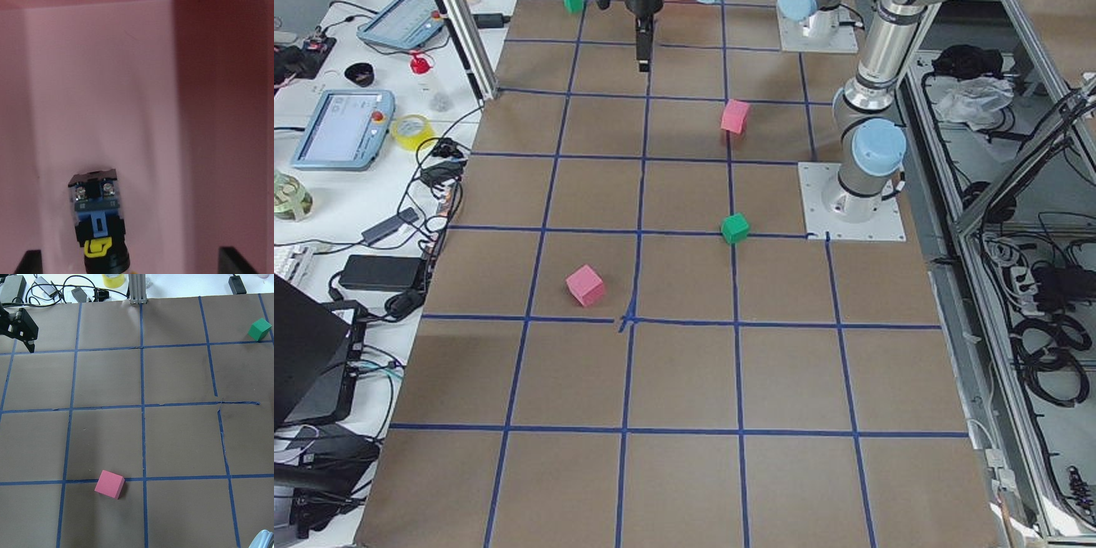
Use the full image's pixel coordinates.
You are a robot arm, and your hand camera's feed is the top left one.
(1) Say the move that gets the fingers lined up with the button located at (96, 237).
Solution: To line the gripper up with the button located at (96, 237), it should move 0.7in to the left and 0.3in up.
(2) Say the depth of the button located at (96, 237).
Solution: In this image, the depth of the button located at (96, 237) is roughly 6.5in.
